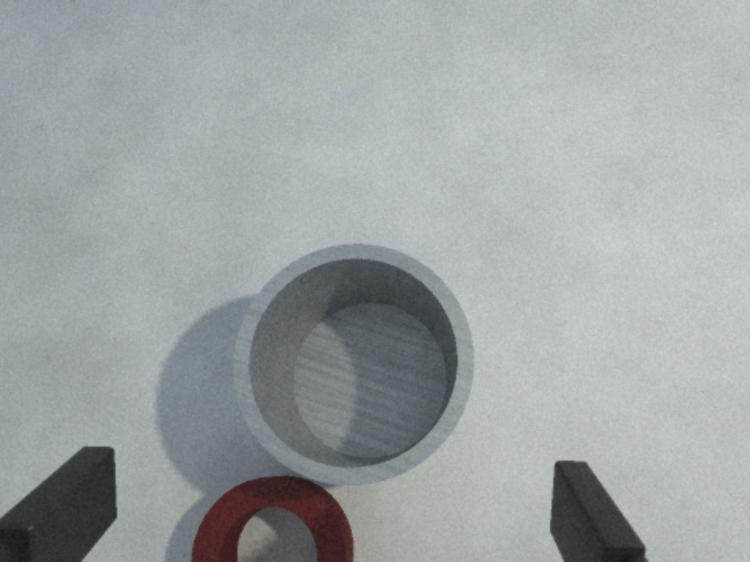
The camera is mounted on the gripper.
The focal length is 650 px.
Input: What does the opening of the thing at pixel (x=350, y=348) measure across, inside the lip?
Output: About 2.4 inches.
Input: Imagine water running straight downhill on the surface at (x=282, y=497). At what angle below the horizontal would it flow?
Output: About 0°.
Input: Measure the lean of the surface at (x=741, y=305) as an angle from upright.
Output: About 90°.
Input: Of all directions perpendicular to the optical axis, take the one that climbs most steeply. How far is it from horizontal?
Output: About 17°.
